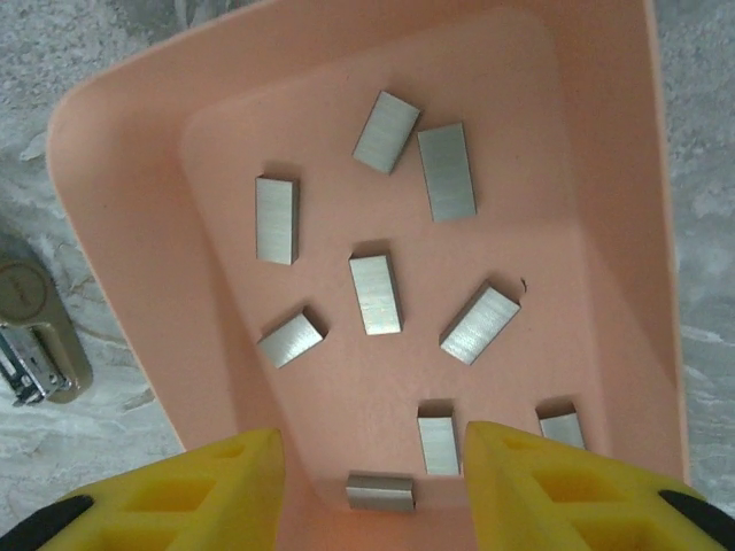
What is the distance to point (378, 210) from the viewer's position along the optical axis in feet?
0.450

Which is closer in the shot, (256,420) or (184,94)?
(184,94)

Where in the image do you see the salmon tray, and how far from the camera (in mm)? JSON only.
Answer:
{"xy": [126, 230], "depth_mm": 116}

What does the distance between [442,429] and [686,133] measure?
11.6 centimetres

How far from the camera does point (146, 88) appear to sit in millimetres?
109

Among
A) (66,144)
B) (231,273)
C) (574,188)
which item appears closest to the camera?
(66,144)

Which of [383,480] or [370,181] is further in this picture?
[383,480]

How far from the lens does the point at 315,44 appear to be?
10.8cm

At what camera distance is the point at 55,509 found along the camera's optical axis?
0.202 feet

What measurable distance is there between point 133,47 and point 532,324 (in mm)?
150

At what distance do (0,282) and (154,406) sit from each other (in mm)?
74

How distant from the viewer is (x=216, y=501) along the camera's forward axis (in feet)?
0.206

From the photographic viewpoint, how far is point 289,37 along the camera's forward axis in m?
0.101

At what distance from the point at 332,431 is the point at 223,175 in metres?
0.103

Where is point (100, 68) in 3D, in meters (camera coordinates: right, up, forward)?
(-0.085, 0.066, 0.140)

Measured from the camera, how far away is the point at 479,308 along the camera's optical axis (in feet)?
0.456

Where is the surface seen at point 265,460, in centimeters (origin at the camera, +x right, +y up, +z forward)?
(-1.9, -3.3, 8.0)

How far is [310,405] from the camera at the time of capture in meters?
0.171
